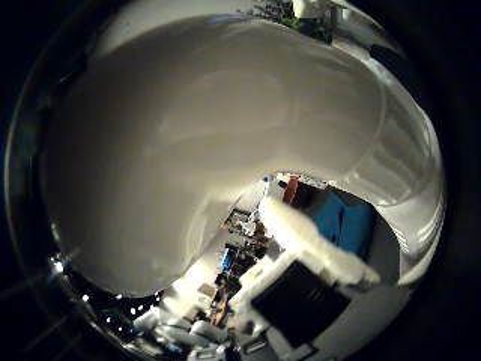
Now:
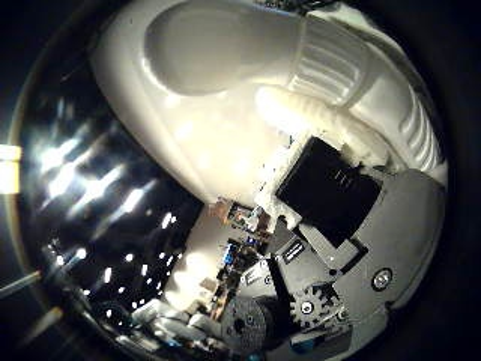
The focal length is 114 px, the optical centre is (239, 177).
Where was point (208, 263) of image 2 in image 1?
[205, 270]
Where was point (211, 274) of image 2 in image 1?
[209, 280]
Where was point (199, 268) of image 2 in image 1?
[196, 274]
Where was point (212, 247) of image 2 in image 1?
[210, 254]
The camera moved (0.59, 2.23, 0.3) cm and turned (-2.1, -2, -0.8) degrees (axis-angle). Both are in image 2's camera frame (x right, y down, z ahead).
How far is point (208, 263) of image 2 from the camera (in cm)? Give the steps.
In image 1: (205, 270)
Lens distortion: too large to triangulate
Depth ~ 452.5 cm
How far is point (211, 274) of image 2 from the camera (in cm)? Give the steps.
In image 1: (209, 280)
Lens distortion: too large to triangulate
Depth ~ 423.7 cm
